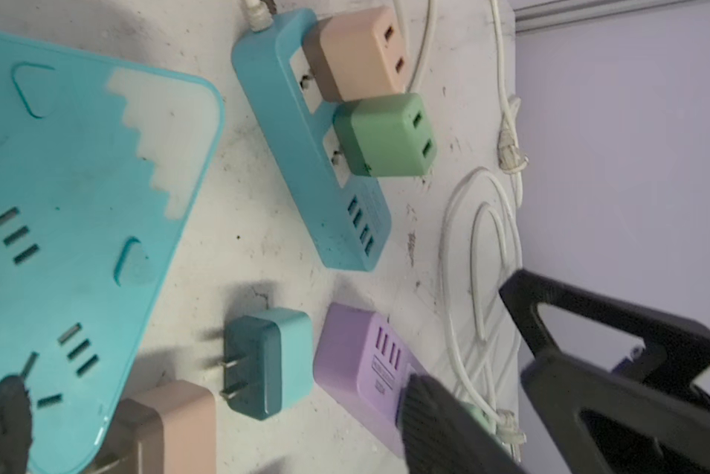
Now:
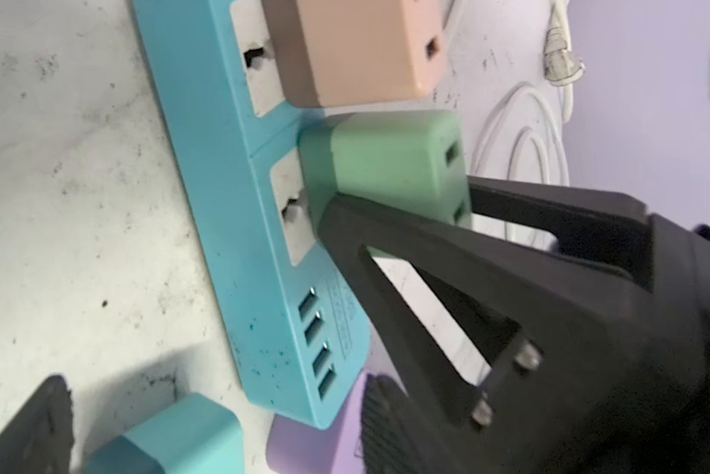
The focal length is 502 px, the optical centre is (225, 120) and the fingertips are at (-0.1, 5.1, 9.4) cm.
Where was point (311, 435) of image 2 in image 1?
[351, 322]
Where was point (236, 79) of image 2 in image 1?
[296, 96]
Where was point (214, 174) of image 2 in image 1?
[292, 149]
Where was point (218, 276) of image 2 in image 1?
[301, 201]
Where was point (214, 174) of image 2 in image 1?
[292, 149]
